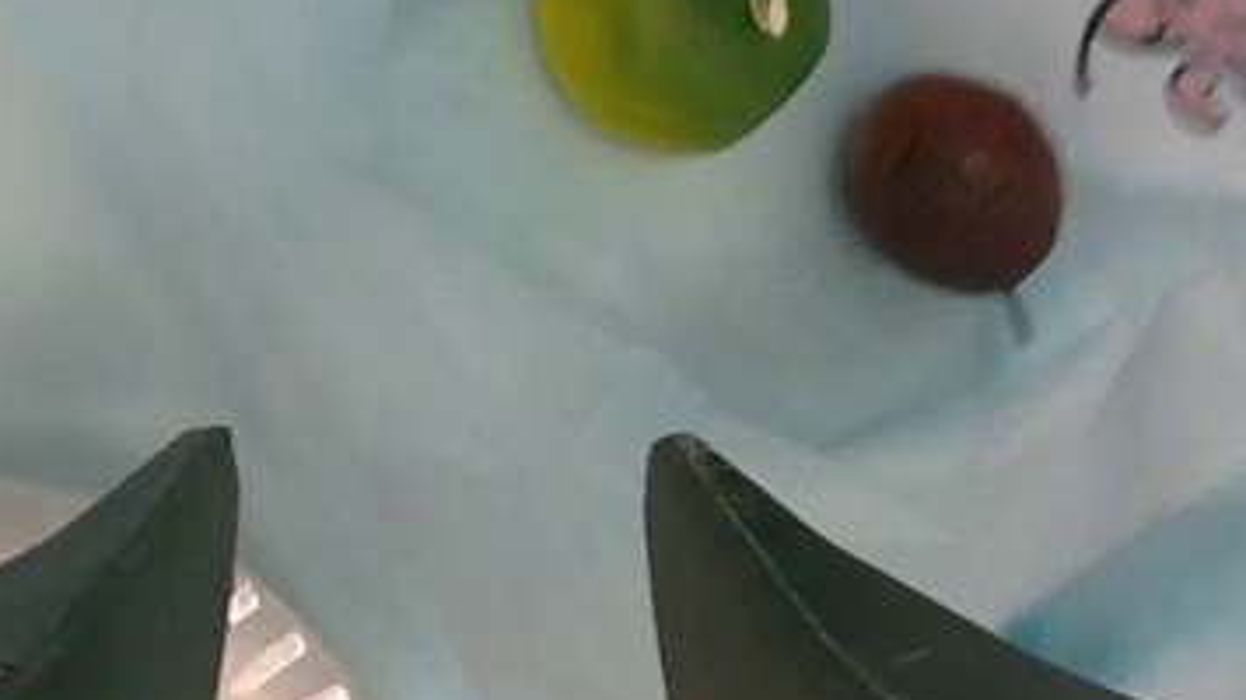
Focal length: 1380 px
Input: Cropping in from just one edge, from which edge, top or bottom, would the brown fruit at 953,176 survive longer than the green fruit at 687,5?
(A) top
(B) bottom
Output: A
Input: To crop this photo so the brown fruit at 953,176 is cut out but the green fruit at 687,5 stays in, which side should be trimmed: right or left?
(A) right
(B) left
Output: A
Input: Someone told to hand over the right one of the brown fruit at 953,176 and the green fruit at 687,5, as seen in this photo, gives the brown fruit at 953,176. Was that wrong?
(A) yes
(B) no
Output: B
